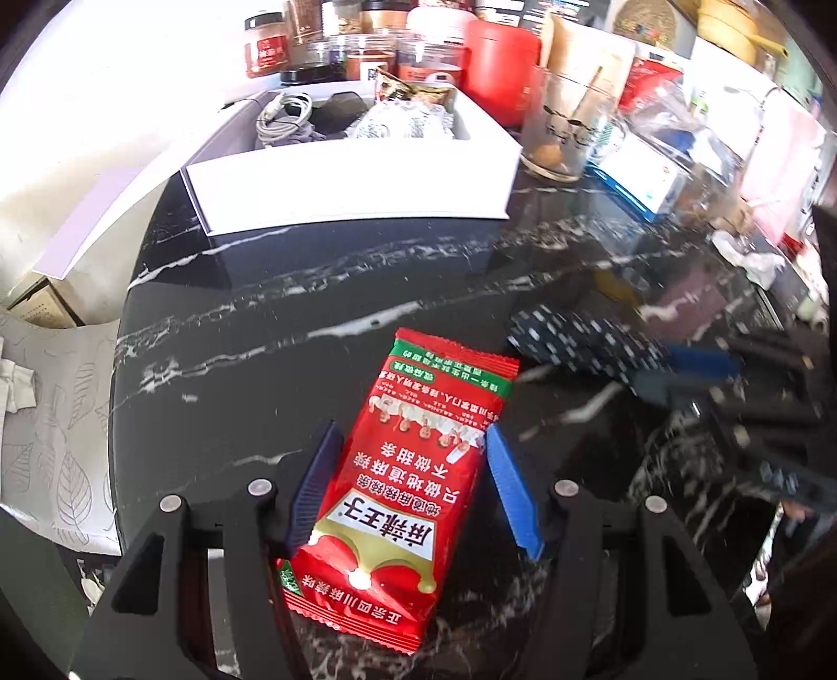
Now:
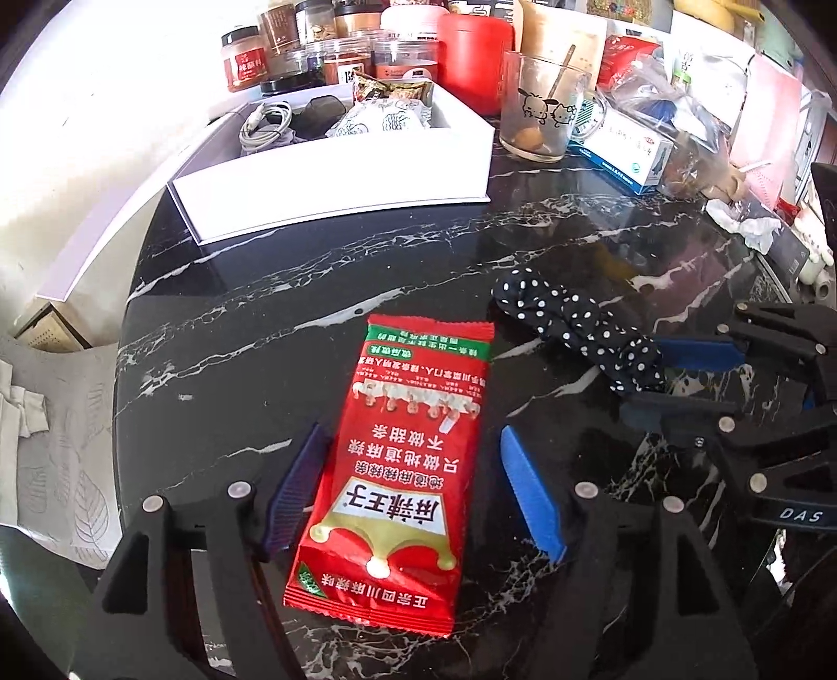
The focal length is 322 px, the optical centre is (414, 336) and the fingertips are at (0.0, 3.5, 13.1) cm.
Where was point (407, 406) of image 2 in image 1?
[419, 429]
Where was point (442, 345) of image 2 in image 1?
[465, 374]
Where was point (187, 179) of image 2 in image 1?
[201, 166]
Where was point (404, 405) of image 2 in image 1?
[417, 428]
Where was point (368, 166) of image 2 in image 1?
[391, 172]
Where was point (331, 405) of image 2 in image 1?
[345, 414]
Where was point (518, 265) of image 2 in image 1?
[533, 288]
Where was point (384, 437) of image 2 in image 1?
[392, 456]
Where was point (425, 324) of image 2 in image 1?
[451, 348]
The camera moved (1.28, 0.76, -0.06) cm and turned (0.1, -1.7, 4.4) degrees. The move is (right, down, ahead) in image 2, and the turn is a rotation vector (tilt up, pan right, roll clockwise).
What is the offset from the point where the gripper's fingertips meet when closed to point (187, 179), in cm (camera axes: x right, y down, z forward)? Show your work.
In image 1: (201, 166)
Lens distortion: too large to triangulate
Depth ≈ 15.7 cm
Right of the camera ≈ -15.2 cm
Down from the camera ≈ -10.6 cm
Offset = (right, down, depth) − fingertips = (-15.2, -10.6, 15.7) − (0.0, 3.5, 13.1) = (-15.2, -14.1, 2.6) cm
Is that point where the fingertips would close? no
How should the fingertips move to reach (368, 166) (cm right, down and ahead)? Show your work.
In image 1: (391, 172)
Lens distortion: too large to triangulate
Depth ≈ 18.6 cm
Right of the camera ≈ -3.0 cm
Down from the camera ≈ -11.0 cm
Offset = (right, down, depth) − fingertips = (-3.0, -11.0, 18.6) − (0.0, 3.5, 13.1) = (-3.0, -14.5, 5.5) cm
Is that point where the fingertips would close? no
